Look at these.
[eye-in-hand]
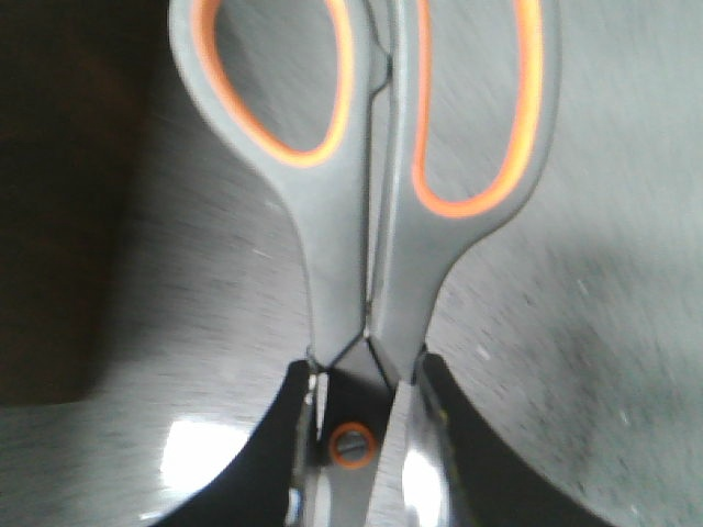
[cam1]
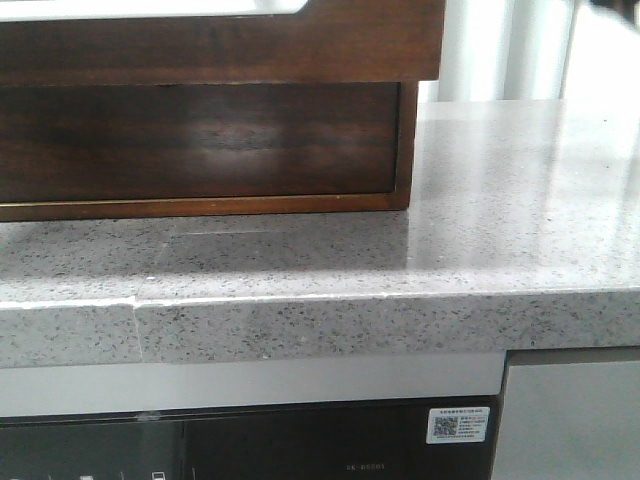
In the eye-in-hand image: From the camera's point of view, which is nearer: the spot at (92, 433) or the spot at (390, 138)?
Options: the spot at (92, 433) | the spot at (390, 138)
the spot at (390, 138)
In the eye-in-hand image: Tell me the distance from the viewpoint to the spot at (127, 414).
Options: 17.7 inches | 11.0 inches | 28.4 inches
11.0 inches
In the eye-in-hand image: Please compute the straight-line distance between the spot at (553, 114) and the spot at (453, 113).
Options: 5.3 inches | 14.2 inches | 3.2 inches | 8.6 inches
8.6 inches
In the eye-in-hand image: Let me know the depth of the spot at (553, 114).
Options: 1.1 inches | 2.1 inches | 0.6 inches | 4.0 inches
4.0 inches
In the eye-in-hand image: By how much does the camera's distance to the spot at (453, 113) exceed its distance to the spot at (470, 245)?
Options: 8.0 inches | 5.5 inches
8.0 inches
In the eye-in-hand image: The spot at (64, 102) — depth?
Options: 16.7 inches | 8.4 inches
8.4 inches
